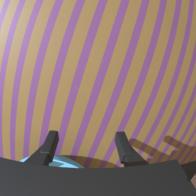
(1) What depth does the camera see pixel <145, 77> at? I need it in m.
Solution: ~0.153 m.
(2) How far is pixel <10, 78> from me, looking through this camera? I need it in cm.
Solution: ~13.8 cm.
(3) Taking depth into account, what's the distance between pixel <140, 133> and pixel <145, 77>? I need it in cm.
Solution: ~7.8 cm.
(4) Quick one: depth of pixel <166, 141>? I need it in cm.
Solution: ~18.6 cm.
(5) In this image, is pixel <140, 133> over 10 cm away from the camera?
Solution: Yes.
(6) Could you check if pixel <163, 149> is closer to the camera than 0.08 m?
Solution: No.
